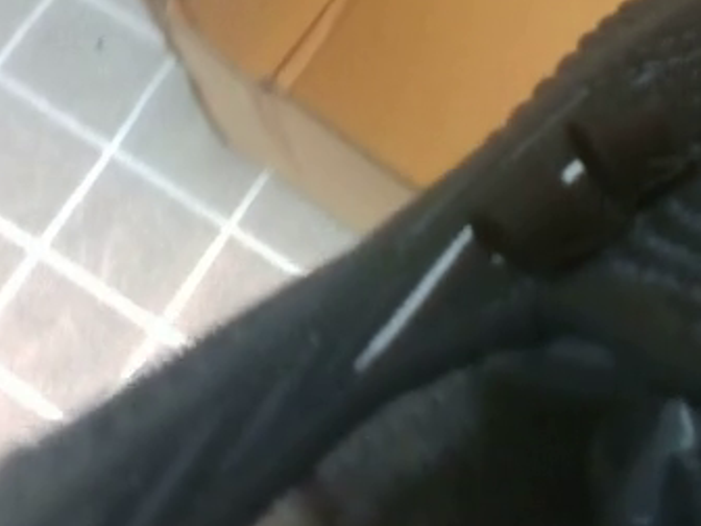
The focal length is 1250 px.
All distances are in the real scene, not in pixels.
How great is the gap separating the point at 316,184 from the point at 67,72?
0.111 meters

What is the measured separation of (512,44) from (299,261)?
0.320ft

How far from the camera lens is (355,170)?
0.967ft

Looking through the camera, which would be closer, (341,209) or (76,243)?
(341,209)

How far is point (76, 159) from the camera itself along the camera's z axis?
0.412 metres

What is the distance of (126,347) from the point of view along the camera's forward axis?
400 mm

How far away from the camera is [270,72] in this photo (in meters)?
0.396

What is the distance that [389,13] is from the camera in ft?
1.326

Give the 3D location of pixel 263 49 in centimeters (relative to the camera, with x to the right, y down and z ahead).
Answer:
(-2.6, -6.4, 37.2)

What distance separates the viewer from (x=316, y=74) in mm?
404

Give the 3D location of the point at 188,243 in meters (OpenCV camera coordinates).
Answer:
(-0.052, -0.006, 0.405)

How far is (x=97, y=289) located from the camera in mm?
404

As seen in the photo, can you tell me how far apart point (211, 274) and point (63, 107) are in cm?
7.5

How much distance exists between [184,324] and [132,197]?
45mm

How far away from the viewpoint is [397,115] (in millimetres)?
398

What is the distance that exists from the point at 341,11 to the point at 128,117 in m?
0.078

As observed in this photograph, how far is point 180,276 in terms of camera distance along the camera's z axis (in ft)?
1.324

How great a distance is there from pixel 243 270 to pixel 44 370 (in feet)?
0.225

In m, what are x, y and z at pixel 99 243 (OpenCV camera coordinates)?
(-0.081, -0.007, 0.407)
